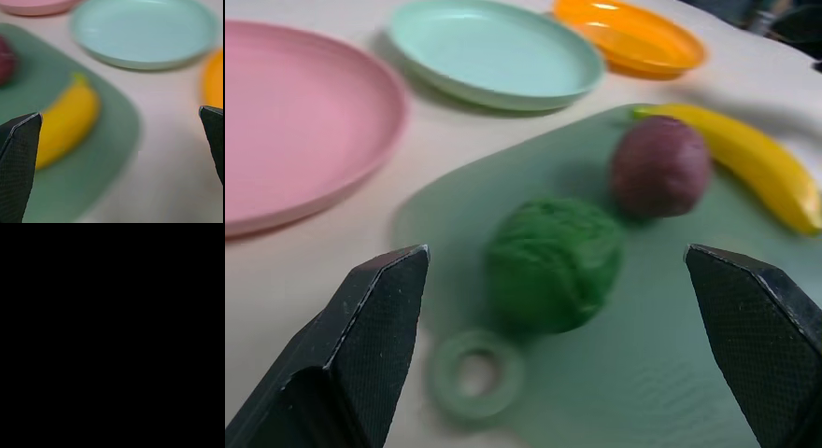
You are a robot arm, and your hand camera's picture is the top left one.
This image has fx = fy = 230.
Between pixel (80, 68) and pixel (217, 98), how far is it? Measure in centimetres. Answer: 14.7
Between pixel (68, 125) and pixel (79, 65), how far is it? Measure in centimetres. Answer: 10.9
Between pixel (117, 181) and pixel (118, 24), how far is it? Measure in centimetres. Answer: 23.7
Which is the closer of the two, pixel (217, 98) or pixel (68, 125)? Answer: pixel (68, 125)
